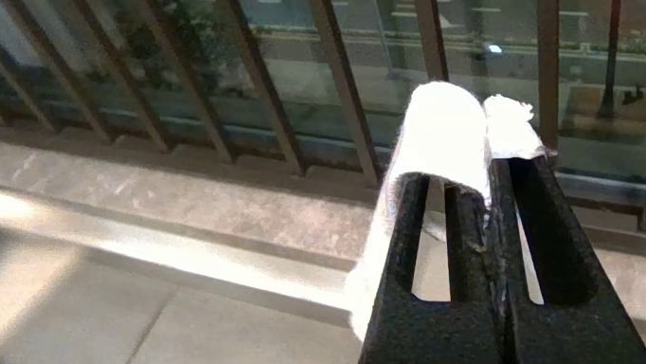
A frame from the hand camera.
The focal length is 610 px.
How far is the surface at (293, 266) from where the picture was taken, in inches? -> 42.8in
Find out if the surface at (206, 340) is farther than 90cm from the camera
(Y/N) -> Y
